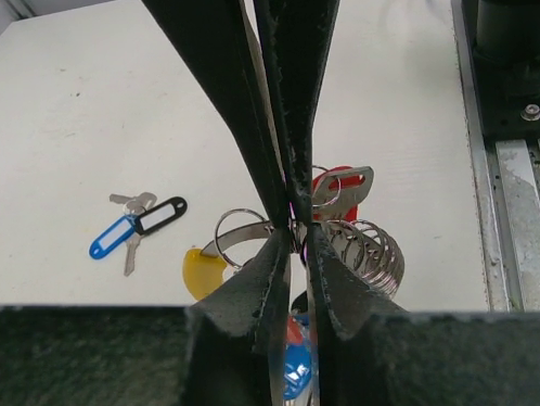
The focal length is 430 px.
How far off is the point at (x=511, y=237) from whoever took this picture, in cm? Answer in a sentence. From the lens, the point at (x=511, y=237) is about 27.1 cm away.
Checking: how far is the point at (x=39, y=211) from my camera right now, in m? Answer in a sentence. The distance from the camera to the point at (x=39, y=211) is 0.431 m.
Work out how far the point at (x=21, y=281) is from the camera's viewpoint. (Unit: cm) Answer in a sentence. Relative to the camera, the point at (x=21, y=281) sits at a depth of 38.4 cm.
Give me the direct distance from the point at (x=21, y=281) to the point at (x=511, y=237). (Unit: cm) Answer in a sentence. distance from the point at (x=21, y=281) to the point at (x=511, y=237) is roughly 39.4 cm
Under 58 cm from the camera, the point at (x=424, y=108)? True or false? True
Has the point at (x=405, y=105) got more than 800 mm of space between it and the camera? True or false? False
